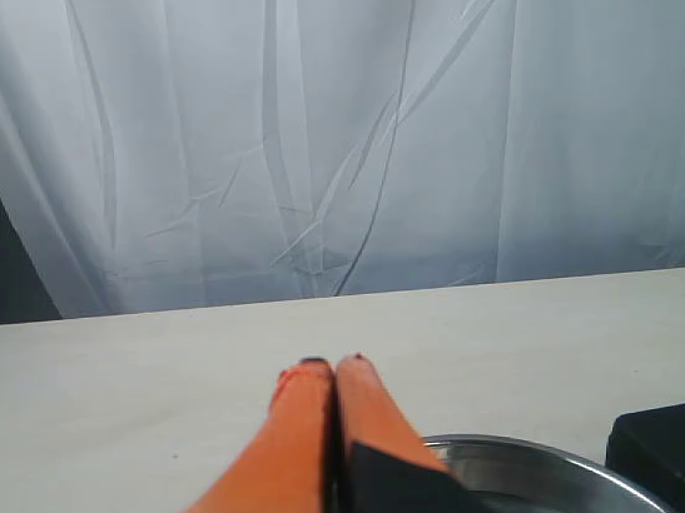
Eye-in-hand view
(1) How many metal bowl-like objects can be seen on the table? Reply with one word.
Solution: One
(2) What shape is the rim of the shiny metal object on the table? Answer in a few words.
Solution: Round and curved
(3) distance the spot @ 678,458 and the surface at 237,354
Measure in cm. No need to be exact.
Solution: 35
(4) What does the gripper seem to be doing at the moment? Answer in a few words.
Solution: Hovering over a table, near a metal bowl-like object
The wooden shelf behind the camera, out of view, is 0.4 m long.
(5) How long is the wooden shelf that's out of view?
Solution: The wooden shelf is 0.4 m long.
